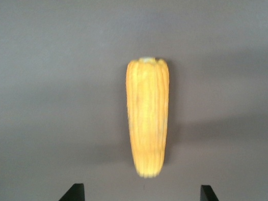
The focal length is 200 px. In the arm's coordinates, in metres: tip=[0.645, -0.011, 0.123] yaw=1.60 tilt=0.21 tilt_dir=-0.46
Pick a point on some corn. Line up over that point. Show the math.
Corn: pixel (147, 122)
Where the gripper would land: (154, 146)
Offset right in the image ≈ -0.007 m
Offset up in the image ≈ 0.032 m
Image right, in the arm's axes = (cos(yaw), sin(yaw)) = (cos(1.60), sin(1.60)) = (-0.029, 1.000)
Image up, in the arm's axes = (-sin(yaw), cos(yaw)) = (-1.000, -0.029)
Move = offset right × image right + offset up × image up = -0.007 × (-0.029, 1.000) + 0.032 × (-1.000, -0.029) = (-0.032, -0.008) m
Goal = tip + move = (0.645, -0.011) + (-0.032, -0.008) = (0.613, -0.019) m
Length of the move = √((-0.032)² + (-0.008)²) = 0.033 m
Already lined up (within 0.02 m)? 0.033 ≥ 0.02, so no
